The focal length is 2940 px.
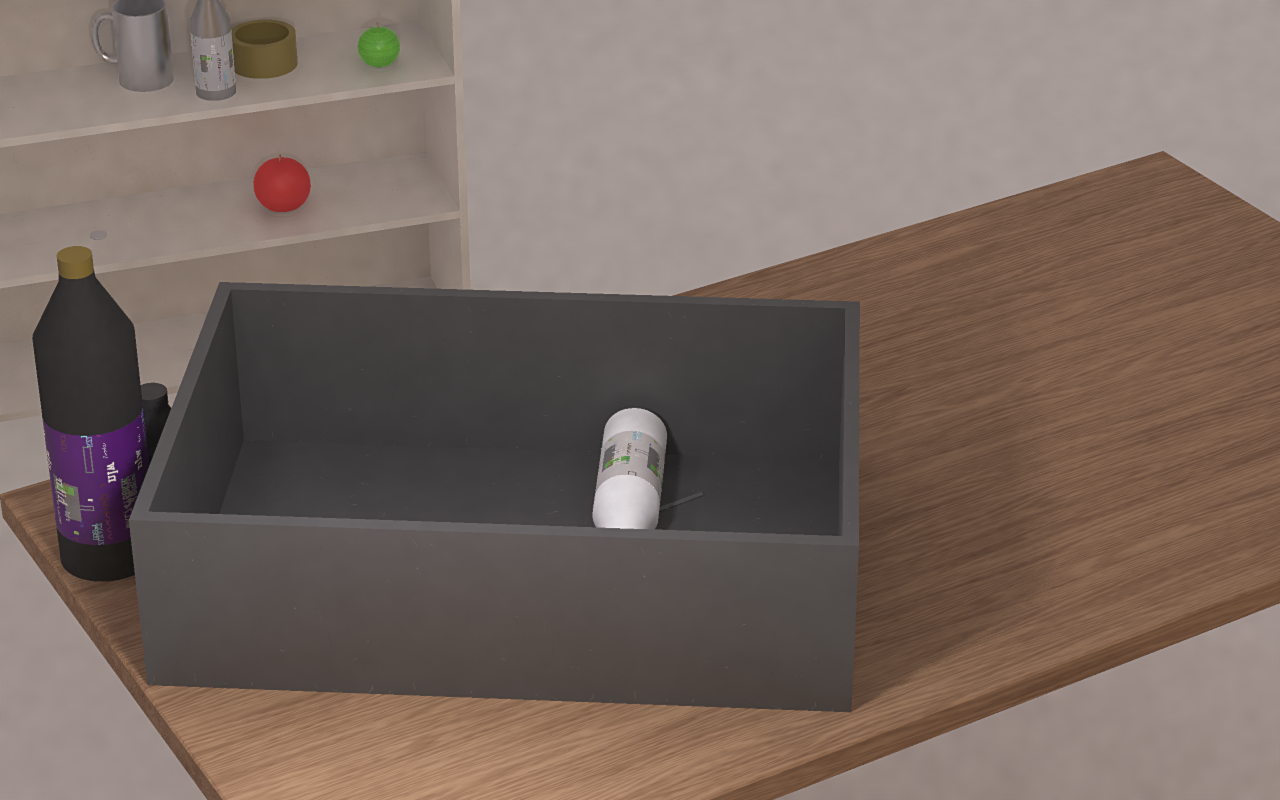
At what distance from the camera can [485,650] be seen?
8.099 feet

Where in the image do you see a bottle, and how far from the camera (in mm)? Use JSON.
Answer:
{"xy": [630, 471], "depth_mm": 2679}

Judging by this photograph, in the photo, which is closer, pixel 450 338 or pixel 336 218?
pixel 450 338

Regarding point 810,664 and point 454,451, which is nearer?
point 810,664

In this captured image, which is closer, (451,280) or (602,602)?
(602,602)

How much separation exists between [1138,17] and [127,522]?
10.431 ft

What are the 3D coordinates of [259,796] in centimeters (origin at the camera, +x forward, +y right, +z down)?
(238.5, -30.9, 32.1)

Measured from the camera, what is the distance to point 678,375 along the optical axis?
276.7 centimetres

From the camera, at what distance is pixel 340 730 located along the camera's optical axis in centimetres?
245.8

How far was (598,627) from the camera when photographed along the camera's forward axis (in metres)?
2.448

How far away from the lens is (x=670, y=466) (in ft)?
9.174

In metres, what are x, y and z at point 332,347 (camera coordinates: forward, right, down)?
(2.776, -0.290, -0.050)

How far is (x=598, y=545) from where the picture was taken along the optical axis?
7.890 ft

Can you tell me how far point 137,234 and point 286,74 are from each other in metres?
0.316

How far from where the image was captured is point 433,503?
274.3 cm

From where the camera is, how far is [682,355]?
2755 millimetres

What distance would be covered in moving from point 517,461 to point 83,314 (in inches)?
18.82

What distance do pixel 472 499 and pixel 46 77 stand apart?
5.400ft
